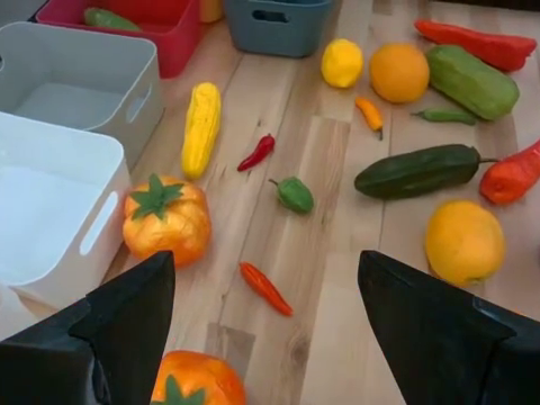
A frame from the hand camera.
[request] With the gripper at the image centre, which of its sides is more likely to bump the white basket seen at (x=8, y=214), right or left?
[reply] left
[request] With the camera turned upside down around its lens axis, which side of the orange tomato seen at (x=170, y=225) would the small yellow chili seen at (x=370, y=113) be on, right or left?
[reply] left
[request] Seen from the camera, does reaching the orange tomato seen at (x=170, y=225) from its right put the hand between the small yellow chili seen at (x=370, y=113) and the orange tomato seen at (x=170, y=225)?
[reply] yes
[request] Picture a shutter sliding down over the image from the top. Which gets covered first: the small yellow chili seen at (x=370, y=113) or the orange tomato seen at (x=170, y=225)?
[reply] the small yellow chili
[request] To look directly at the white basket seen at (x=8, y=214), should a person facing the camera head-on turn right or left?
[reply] right
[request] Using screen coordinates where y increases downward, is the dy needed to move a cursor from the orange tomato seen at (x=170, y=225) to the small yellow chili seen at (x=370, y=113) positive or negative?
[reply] negative
